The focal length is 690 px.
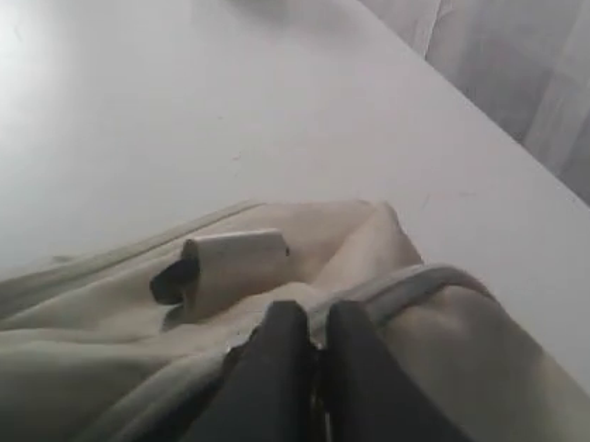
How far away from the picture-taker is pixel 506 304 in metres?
0.540

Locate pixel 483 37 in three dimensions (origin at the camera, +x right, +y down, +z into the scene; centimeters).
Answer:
(23.0, -22.4, 83.3)

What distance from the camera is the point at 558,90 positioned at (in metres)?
0.754

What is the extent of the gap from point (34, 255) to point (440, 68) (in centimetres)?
61.2

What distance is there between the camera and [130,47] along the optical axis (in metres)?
0.732

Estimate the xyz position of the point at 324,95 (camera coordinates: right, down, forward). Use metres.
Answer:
(0.031, -0.134, 0.730)

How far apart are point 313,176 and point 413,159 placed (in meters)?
0.111

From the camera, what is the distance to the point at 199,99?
681 millimetres

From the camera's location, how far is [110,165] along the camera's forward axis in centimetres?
58.3

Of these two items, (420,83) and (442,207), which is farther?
(420,83)

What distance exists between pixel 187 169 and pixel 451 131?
0.289 m

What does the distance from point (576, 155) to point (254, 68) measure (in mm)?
364

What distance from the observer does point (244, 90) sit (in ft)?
2.317

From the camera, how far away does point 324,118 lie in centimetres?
69.5

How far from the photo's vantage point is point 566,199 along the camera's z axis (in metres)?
0.664

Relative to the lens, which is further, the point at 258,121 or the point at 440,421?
the point at 258,121

